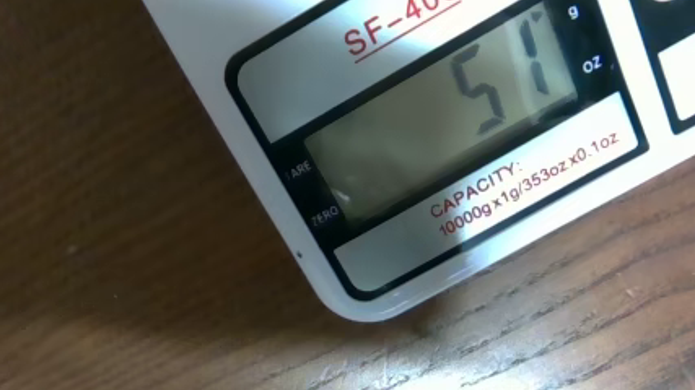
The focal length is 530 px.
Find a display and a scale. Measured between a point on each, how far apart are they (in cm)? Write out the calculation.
Display: at (489, 90), depth ≈ 10.2 cm
Scale: at (445, 106), depth ≈ 10.2 cm
Difference across the image ≈ 0.9 cm
Depth difference = 10.2 - 10.2 = 0.0 cm
Distance = sqrt(difference across the image^2 + depth difference^2) = sqrt(0.9^2 + 0.0^2) = 0.9 cm
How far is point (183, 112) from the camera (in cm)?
12.1
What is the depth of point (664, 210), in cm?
12.5
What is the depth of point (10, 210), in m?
0.126
